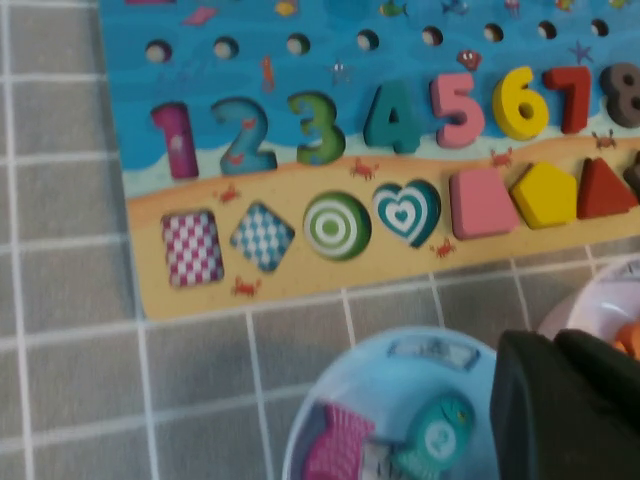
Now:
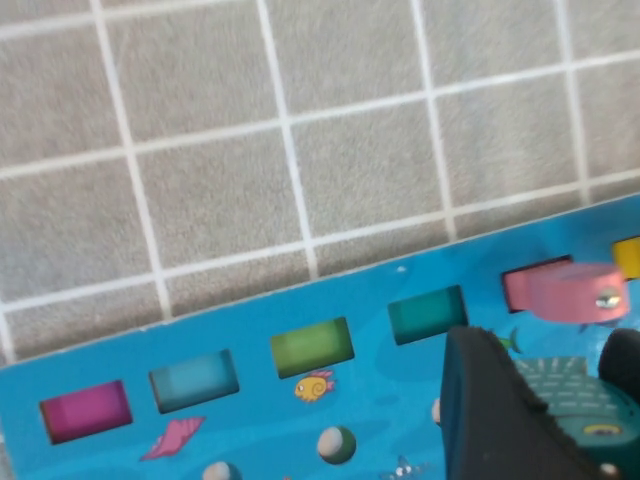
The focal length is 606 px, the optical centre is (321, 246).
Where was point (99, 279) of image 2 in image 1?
out of view
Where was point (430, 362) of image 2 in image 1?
[355, 19]
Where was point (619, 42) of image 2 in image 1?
out of view
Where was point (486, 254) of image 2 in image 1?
out of view
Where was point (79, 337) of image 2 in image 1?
out of view
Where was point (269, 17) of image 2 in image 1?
out of view
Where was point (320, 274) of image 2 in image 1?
out of view
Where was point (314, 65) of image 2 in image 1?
out of view
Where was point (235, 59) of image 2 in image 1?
out of view
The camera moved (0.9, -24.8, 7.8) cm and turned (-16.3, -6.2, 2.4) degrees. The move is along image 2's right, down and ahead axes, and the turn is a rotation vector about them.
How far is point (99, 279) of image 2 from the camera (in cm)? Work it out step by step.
In image 1: out of view, so can't triangulate
Depth ≈ 19.2 cm
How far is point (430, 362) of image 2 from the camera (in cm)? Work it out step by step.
In image 1: (355, 19)
Lens distortion: small
Corrected for the turn = (355, 19) rotated by (16.3, 6.2, -2.4) degrees = (418, -216)
Shift in y = -216 - 362 = -578 px
Pixels from centre = -216 - 246 = -462 px
Depth = (focal length · move down - pixels from centre · move ahead) / shift = (606 · (-24.8) - (-462) · 7.8) / (-578) = (-15028.8 - (-3603.6)) / (-578) = -11425.2 / (-578) = 19.8 cm
